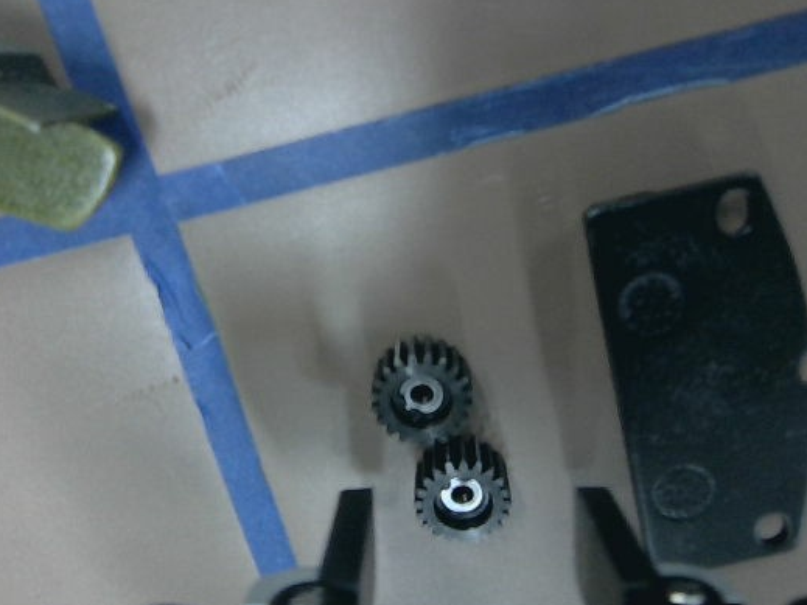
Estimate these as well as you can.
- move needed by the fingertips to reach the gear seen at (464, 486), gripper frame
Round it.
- Left 0 centimeters, up 1 centimeter and forward 0 centimeters.
